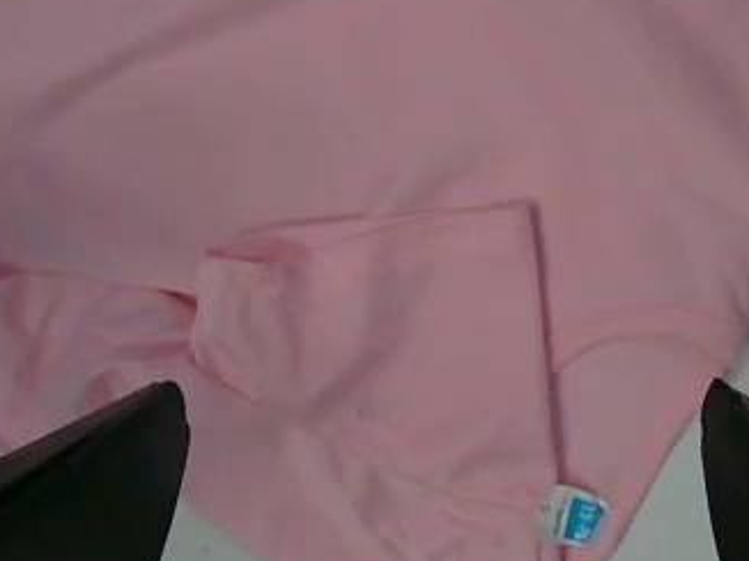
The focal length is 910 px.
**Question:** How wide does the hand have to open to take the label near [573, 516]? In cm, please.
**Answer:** 2.6 cm.

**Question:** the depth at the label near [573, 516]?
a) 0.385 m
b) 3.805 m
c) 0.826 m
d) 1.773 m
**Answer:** a) 0.385 m

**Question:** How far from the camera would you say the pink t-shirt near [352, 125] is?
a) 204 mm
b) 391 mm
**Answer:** b) 391 mm

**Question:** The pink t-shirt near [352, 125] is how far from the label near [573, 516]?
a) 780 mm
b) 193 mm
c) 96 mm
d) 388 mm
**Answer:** b) 193 mm

